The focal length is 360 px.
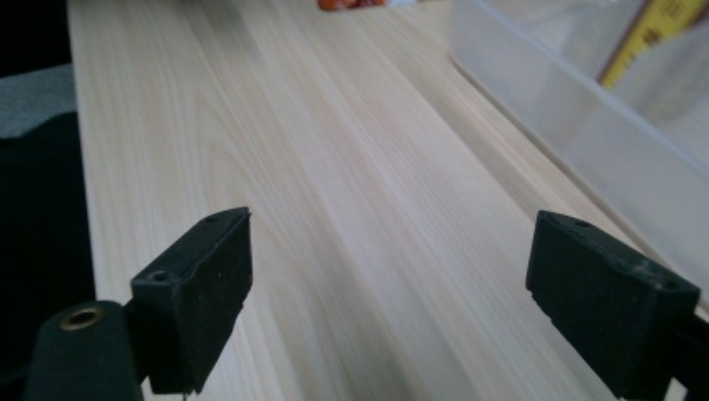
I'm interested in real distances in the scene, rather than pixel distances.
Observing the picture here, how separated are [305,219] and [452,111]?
0.103 meters

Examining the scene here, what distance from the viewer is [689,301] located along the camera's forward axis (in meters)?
0.061

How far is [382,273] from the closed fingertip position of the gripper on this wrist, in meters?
0.049

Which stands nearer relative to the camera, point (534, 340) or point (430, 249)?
point (534, 340)

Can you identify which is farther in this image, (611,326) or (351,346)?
(351,346)

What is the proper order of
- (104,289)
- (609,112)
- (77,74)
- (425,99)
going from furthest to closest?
(77,74) > (425,99) > (104,289) > (609,112)

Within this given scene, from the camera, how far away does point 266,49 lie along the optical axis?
245 millimetres

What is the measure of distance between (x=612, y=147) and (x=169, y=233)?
19.6 cm

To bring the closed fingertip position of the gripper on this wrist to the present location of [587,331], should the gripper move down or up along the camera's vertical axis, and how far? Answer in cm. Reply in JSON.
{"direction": "down", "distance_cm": 2.1}

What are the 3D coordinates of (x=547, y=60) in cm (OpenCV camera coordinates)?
(7.9, -5.7, 14.8)

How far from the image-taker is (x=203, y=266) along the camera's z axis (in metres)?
0.069

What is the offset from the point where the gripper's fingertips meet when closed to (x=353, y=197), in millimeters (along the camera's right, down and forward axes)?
(-9, -8, 64)

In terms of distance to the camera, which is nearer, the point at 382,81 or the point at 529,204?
the point at 529,204

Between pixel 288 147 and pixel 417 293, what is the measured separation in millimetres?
102

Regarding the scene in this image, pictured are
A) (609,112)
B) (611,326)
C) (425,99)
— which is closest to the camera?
(611,326)

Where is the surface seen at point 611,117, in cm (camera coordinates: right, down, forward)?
(9.7, -3.1, 13.6)

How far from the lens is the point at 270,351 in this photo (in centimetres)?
14.1

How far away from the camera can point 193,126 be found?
0.210 metres

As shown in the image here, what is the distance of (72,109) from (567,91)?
1.411 metres

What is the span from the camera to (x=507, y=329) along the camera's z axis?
13.9 cm

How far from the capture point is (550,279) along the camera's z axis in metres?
0.087

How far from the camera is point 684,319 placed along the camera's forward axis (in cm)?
6.2

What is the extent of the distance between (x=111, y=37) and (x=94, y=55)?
22mm

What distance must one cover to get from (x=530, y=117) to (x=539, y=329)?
3.93 inches

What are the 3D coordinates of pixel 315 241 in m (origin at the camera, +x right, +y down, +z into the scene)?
(-0.018, 0.019, 0.165)

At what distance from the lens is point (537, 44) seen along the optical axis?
14.9 centimetres

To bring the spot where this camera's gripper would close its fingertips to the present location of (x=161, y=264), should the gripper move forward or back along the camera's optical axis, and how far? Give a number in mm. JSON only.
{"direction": "back", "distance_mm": 46}
